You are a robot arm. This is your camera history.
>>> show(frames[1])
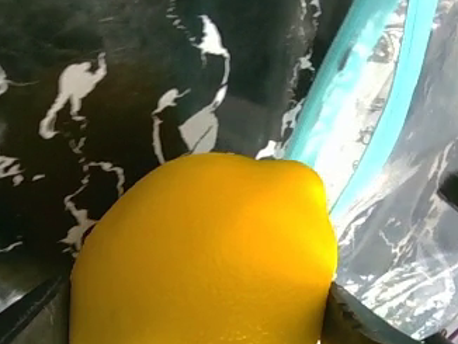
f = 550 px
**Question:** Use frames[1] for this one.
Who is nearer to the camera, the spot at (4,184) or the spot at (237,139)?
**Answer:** spot at (4,184)

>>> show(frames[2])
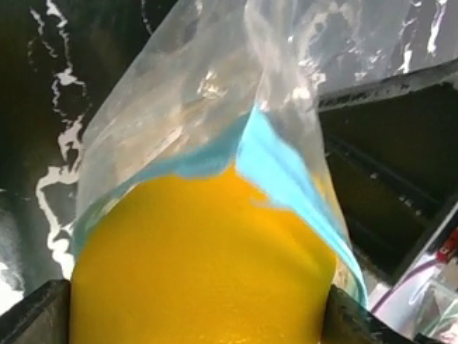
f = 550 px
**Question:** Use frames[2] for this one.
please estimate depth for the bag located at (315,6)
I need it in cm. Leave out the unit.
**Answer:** 24.7

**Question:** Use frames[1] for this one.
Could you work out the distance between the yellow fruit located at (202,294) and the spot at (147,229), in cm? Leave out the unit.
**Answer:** 1.9

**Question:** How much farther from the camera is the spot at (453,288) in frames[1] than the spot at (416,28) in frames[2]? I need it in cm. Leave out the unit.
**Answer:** 13.5

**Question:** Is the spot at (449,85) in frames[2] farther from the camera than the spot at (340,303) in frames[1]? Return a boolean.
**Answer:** True

